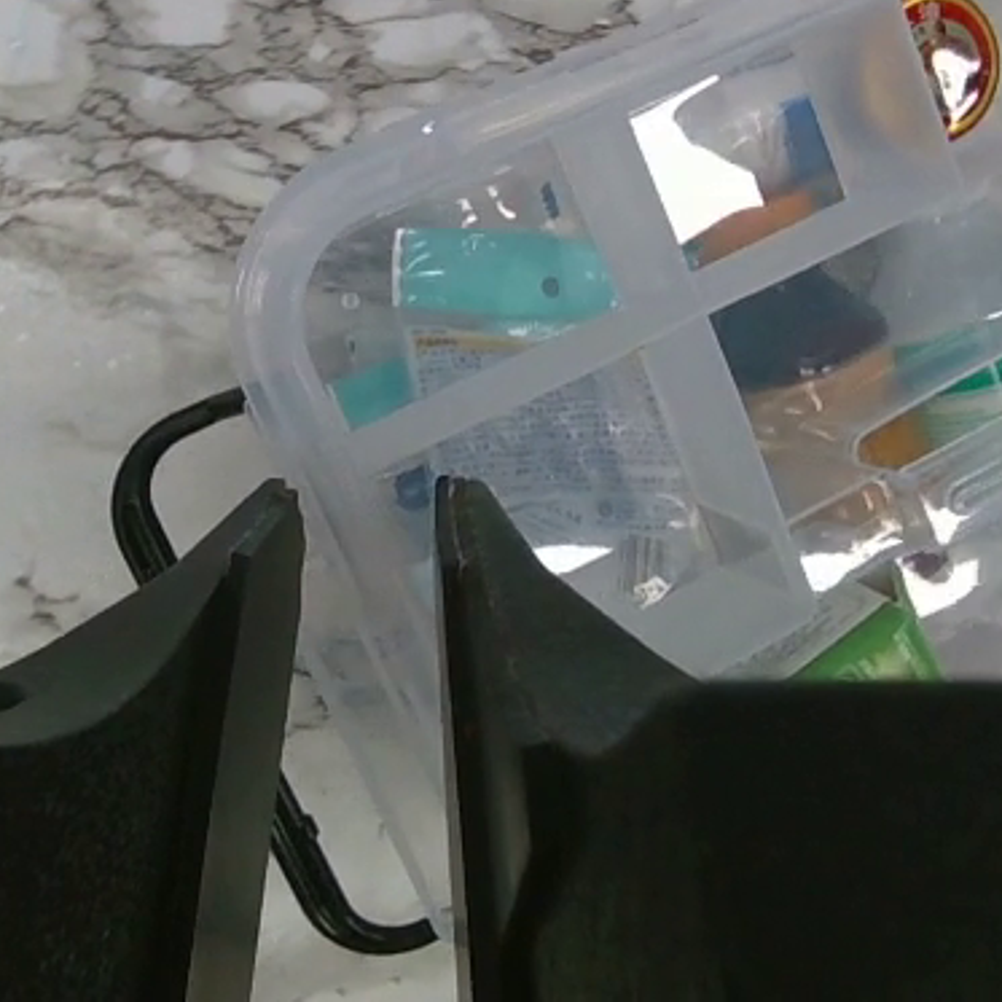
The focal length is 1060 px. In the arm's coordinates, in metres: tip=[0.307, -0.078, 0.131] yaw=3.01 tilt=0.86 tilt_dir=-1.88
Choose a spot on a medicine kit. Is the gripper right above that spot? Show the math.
Medicine kit: at (828, 304)
Where the gripper would land: (366, 502)
Error right in the picture ≈ 0.090 m
Error up in the picture ≈ 0.029 m
Picture right, in the arm's axes = (cos(yaw), sin(yaw)) = (cos(3.01), sin(3.01)) = (-0.991, 0.131)
Picture up, in the arm's axes = (-sin(yaw), cos(yaw)) = (-0.131, -0.991)
Move = error right · picture right + error up · picture up = 0.090 · (-0.991, 0.131) + 0.029 · (-0.131, -0.991) = (-0.093, -0.017) m
New position = tip + move = (0.307, -0.078) + (-0.093, -0.017) = (0.214, -0.095) m
Length of the move = √((-0.093)² + (-0.017)²) = 0.095 m
Lined up (within 0.02 m)? 0.095 ≥ 0.02, so no
